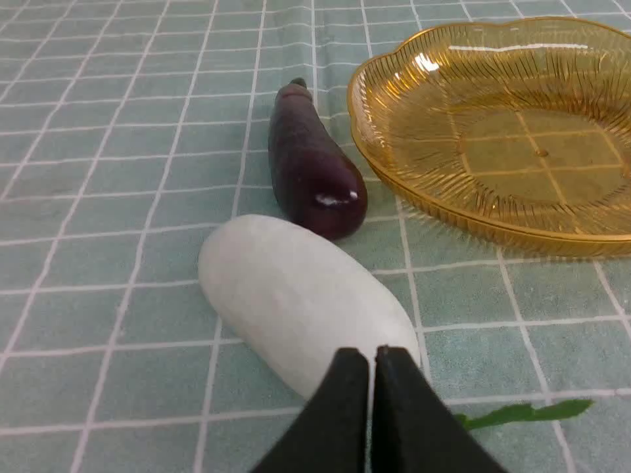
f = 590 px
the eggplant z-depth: 30.5 cm
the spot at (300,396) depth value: 25.2 cm
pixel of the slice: Slice not found
